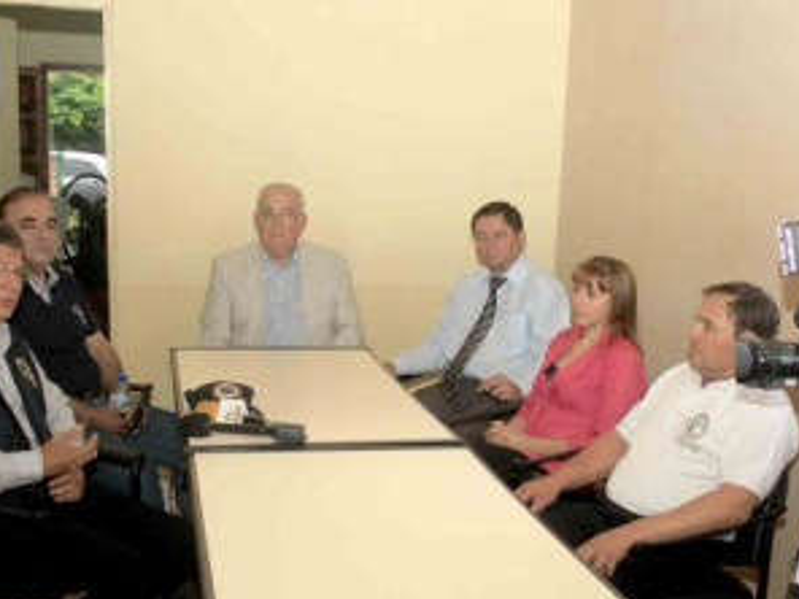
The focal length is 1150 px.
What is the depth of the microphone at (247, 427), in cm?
280.3
